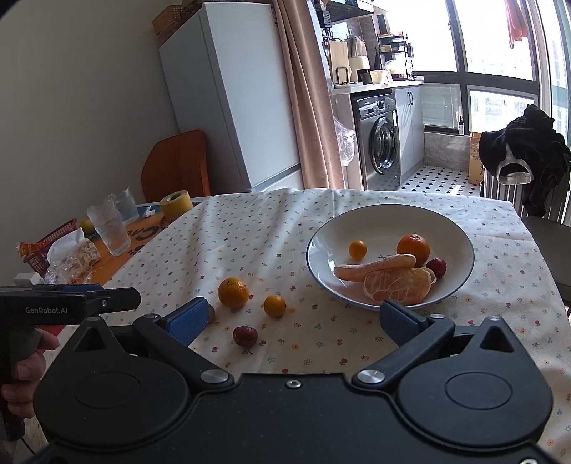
Q: Tell me if the white plate at (392, 213) is nearer to the camera than 470 mm.
(A) No
(B) Yes
A: B
Q: What depth would a depth sensor at the camera report for the small red fruit at (244, 336)?
(A) 254 mm
(B) 120 mm
(C) 27 mm
(D) 56 mm
A: A
Q: i need the depth for the spot at (234, 164)
(A) 1105 mm
(B) 2343 mm
A: A
Q: please estimate depth for the peeled mandarin at (396, 286)
(A) 256 mm
(B) 1234 mm
(C) 432 mm
(D) 730 mm
A: A
Q: distance from camera to the small kumquat at (274, 306)?
(A) 288 mm
(B) 188 mm
A: A
Q: Which is closer to where the photo was taken from, the spot at (176, 182) or the orange mandarin at (233, 292)?
(A) the spot at (176, 182)
(B) the orange mandarin at (233, 292)
A: B
Q: Which object has the greater depth, the wooden chair at (175, 164) or the spot at (393, 152)?
(A) the wooden chair at (175, 164)
(B) the spot at (393, 152)
A: B
Q: Any idea how far the orange mandarin at (233, 292) is from the small red fruit at (244, 336)?
(A) 246 mm
(B) 128 mm
(C) 473 mm
(D) 66 mm
A: D
